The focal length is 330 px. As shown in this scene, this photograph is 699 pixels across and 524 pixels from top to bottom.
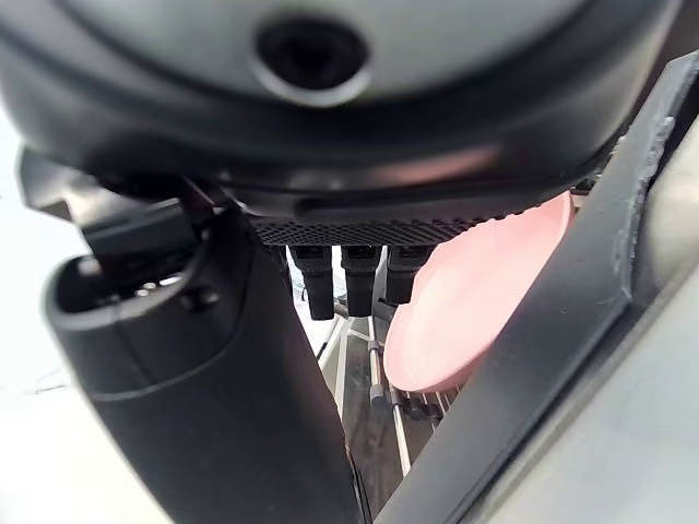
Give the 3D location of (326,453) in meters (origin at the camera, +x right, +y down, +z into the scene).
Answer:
(-0.005, 0.042, 0.078)

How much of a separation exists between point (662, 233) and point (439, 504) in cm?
10.1

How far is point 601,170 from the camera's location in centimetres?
12.4

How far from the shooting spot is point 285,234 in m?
0.087

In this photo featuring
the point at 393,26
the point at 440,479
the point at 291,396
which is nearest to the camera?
the point at 393,26

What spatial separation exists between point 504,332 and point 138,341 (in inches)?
4.04

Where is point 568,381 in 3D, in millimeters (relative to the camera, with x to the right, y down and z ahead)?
(56, 27, 83)

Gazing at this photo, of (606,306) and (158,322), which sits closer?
(158,322)

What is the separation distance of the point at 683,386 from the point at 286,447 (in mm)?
80

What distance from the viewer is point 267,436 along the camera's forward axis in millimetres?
63

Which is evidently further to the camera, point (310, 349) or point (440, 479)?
point (440, 479)

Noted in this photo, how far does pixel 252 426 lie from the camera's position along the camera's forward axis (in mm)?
60

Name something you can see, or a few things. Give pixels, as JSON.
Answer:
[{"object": "plate", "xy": [482, 295]}]

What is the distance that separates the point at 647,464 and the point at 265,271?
0.286 feet

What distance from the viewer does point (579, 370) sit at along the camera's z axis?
8.2cm

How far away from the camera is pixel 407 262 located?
0.139 metres

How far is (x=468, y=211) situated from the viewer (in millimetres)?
64

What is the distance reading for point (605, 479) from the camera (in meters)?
0.072
